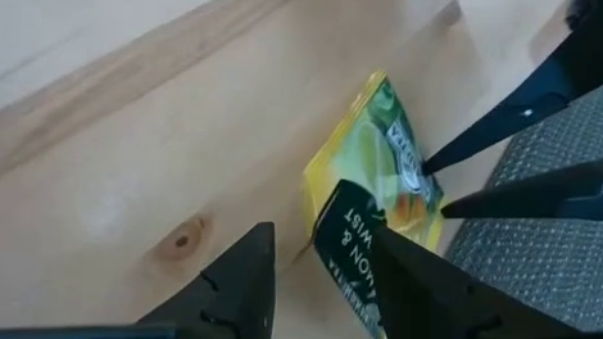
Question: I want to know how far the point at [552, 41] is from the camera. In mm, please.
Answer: 235 mm

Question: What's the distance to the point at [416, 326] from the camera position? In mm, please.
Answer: 79 mm

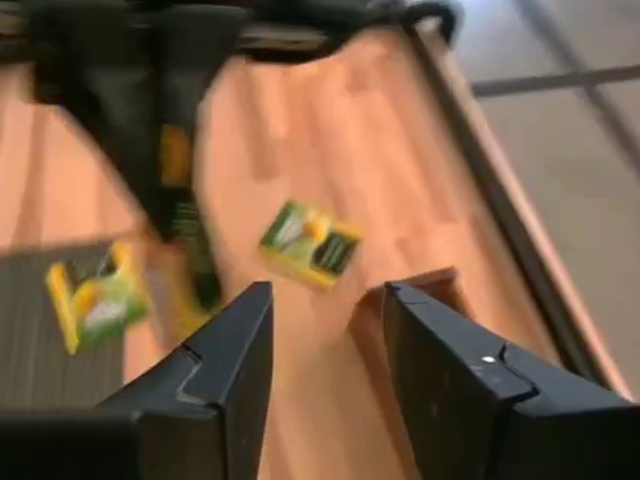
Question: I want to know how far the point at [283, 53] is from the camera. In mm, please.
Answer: 226 mm

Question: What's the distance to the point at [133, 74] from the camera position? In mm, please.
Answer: 152 mm

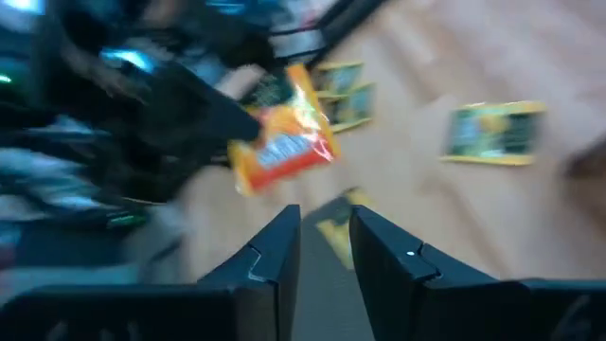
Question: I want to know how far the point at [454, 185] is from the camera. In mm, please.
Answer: 324 mm

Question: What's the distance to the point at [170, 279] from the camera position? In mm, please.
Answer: 603 mm

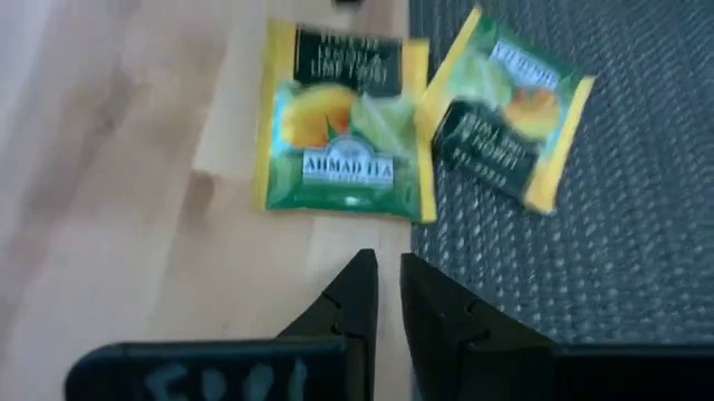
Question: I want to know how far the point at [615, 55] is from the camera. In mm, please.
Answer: 182 mm

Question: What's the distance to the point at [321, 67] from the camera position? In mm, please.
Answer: 139 mm

